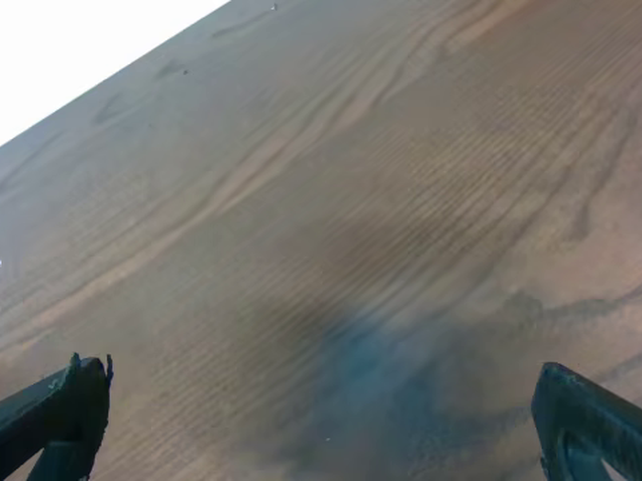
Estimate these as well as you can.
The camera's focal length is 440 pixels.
closest between pixel column 332, row 324 and pixel column 27, row 209 = pixel column 332, row 324
pixel column 474, row 82 camera distance = 31.4 cm
pixel column 121, row 227 or pixel column 265, row 413 in front = pixel column 265, row 413
camera-to-pixel column 163, row 255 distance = 31.3 cm
